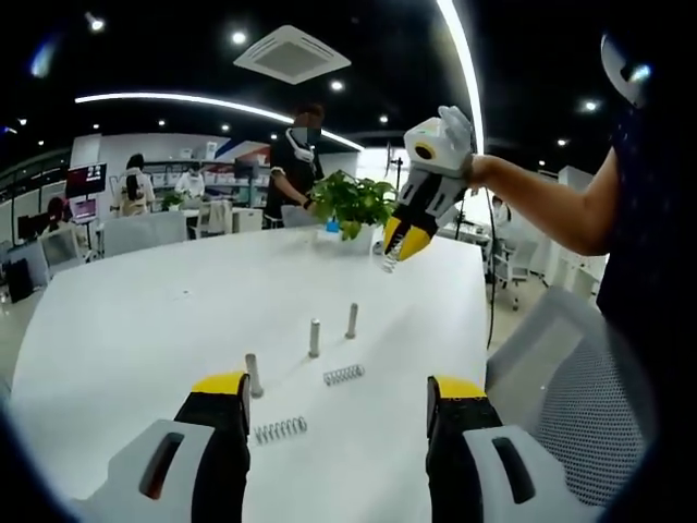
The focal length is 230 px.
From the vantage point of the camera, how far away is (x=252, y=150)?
15.430ft

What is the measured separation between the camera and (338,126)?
449.0 centimetres

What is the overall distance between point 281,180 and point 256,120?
13.812ft

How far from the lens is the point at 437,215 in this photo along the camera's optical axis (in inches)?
10.04

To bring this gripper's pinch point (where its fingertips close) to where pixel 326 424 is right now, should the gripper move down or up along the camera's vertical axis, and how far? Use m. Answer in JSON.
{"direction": "down", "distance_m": 0.100}

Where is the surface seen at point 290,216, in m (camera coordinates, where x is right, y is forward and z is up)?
(-0.376, 1.526, 0.373)

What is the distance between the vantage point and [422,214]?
0.915 feet

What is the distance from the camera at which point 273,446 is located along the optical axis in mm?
163

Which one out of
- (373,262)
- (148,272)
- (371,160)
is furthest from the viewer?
(371,160)

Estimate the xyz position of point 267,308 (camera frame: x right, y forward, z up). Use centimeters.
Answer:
(-15.1, 42.8, -7.5)

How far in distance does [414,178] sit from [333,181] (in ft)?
2.090

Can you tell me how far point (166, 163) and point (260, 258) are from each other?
4.741 meters

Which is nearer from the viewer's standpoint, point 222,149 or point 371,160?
point 222,149

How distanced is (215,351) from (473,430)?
1.080 feet

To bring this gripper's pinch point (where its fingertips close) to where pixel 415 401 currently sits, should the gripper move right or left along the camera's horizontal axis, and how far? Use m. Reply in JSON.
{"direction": "right", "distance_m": 0.081}

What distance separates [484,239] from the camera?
300.4cm

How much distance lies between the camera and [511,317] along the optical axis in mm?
2194

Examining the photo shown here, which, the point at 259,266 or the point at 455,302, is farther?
the point at 259,266

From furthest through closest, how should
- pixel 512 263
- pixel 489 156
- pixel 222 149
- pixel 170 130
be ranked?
pixel 222 149
pixel 170 130
pixel 512 263
pixel 489 156

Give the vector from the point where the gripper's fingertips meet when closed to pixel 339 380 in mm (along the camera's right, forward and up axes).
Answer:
(-11, 152, -80)

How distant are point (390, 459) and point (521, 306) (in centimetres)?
336.4

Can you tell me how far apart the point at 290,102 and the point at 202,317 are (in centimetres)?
449.4

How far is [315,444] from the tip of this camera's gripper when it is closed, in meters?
0.126

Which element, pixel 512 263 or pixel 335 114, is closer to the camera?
pixel 512 263

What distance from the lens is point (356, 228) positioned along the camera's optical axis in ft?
2.820

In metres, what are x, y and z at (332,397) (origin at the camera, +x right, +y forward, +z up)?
(-0.014, 0.238, -0.146)

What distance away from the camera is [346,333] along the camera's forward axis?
1.220 feet
